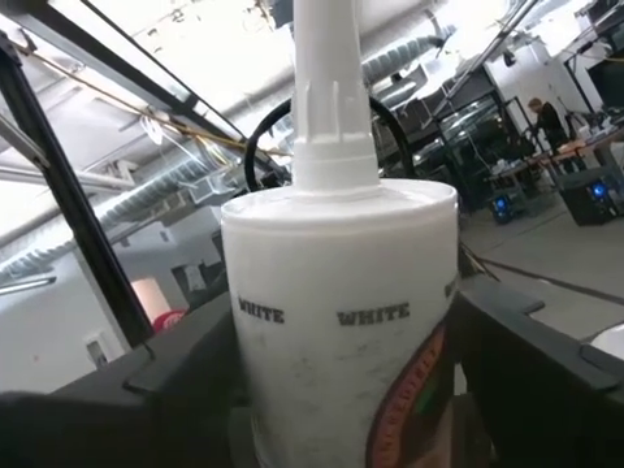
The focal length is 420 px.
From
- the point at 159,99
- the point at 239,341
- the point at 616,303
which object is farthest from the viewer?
the point at 616,303

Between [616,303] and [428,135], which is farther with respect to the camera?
[428,135]

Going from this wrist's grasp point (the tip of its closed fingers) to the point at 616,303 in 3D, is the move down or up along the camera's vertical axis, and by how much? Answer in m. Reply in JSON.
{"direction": "down", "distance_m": 0.433}

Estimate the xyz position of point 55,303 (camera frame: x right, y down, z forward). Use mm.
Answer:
(-2488, 674, 4043)

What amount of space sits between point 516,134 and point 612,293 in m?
2.910

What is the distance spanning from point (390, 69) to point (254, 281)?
5106 millimetres

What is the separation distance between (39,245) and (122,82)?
268.2 centimetres

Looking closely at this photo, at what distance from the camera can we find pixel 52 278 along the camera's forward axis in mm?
4054

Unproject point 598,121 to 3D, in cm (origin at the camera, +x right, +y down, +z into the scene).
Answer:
(289.1, -113.4, 421.9)

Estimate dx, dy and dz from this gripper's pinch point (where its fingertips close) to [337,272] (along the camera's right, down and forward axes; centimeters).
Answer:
(-0.6, -1.2, -3.4)

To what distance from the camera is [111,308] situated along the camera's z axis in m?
0.658

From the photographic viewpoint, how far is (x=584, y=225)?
443.3 cm

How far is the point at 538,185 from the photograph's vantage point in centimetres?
522.2

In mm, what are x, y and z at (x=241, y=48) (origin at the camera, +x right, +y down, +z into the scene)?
(-533, -1395, 3166)

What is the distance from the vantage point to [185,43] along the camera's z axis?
9.228 ft

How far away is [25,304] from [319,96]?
4768mm

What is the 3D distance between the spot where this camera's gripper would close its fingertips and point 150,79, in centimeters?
212.9

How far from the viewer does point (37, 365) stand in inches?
153.27

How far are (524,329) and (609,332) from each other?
608 mm

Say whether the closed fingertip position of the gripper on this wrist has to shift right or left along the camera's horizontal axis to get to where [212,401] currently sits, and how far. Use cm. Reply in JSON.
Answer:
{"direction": "left", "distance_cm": 2.9}

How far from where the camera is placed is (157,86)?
2025 mm

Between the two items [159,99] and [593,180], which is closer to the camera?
[159,99]

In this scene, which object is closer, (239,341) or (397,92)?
(239,341)

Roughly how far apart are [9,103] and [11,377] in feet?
13.699

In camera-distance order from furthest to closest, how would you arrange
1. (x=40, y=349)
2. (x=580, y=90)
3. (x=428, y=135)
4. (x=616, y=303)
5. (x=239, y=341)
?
(x=428, y=135)
(x=580, y=90)
(x=40, y=349)
(x=616, y=303)
(x=239, y=341)

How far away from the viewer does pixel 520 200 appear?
5.385 meters

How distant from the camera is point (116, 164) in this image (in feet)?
12.908
